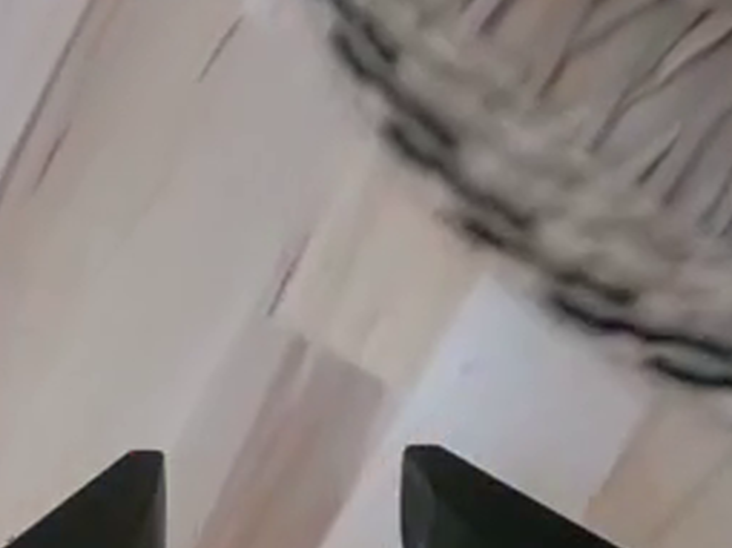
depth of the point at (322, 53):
23.0 cm
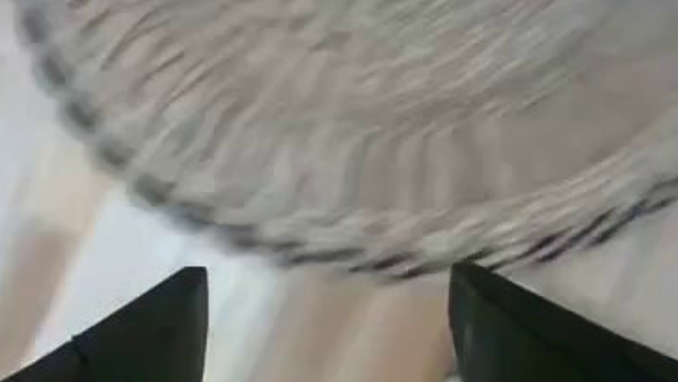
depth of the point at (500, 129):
26.6 cm
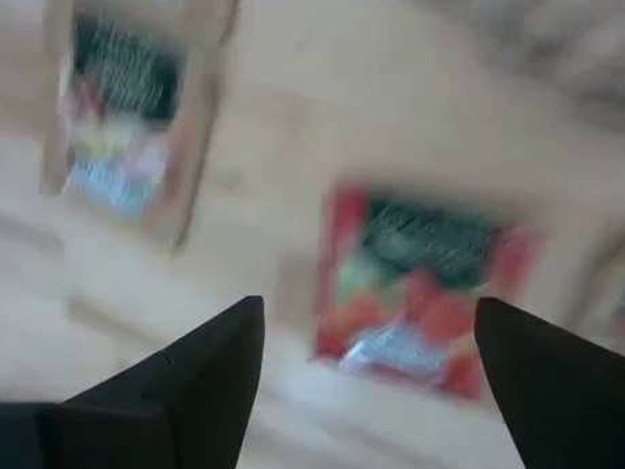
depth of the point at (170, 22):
13.9 cm
